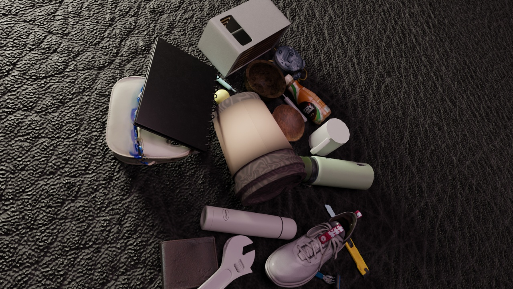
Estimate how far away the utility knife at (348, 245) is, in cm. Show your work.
Opposite edges: (326, 204), (366, 274)
True size parallel to the image plane ~ 20.7 cm
Apparent size = sqrt((366 - 326)**2 + (274 - 204)**2) = 81 px
Focal length ~ 370 px
Depth = focal length * true size / apparent size = 370 * 20.7 / 81 = 94.6 cm
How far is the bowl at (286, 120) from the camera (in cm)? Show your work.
Opposite edges: (279, 105), (299, 139)
True size parallel to the image plane ~ 10.9 cm
Apparent size = sqrt((299 - 279)**2 + (139 - 105)**2) = 39 px
Depth = focal length * true size / apparent size = 370 * 10.9 / 39 = 103.4 cm
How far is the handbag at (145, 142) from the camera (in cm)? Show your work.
Opposite edges: (118, 80), (171, 161)
True size parallel to the image plane ~ 21.0 cm
Apparent size = sqrt((171 - 118)**2 + (161 - 80)**2) = 97 px
Depth = focal length * true size / apparent size = 370 * 21.0 / 97 = 80.1 cm
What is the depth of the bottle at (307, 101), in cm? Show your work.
Opposite edges: (286, 75), (324, 120)
True size parallel to the image plane ~ 17.0 cm
Apparent size = sqrt((324 - 286)**2 + (120 - 75)**2) = 59 px
Depth = focal length * true size / apparent size = 370 * 17.0 / 59 = 106.6 cm
